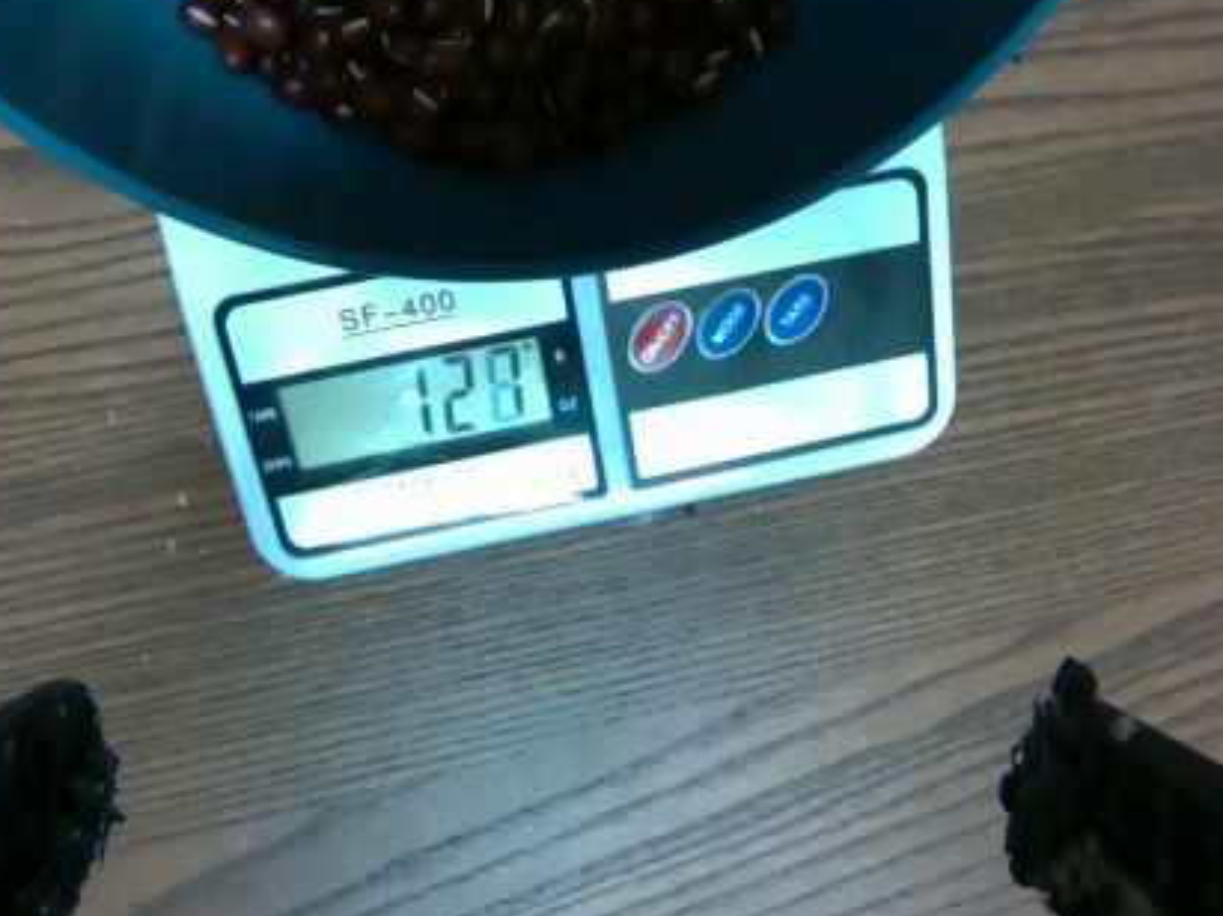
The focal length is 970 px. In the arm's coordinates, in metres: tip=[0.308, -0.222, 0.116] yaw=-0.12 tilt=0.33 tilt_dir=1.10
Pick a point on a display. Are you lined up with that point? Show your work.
Display: pixel (456, 394)
Going straight down, the gripper lands at: (519, 482)
Offset right in the image ≈ -0.012 m
Offset up in the image ≈ 0.019 m
Image right, in the arm's axes = (cos(yaw), sin(yaw)) = (cos(-0.12), sin(-0.12)) = (0.993, -0.120)
Image up, in the arm's axes = (-sin(yaw), cos(yaw)) = (0.120, 0.993)
Move = offset right × image right + offset up × image up = -0.012 × (0.993, -0.120) + 0.019 × (0.120, 0.993) = (-0.010, 0.020) m
New position = tip + move = (0.308, -0.222) + (-0.010, 0.020) = (0.298, -0.202) m
Length of the move = √((-0.010)² + 0.020²) = 0.022 m
Lined up (within 0.02 m)? 0.022 ≥ 0.02, so no
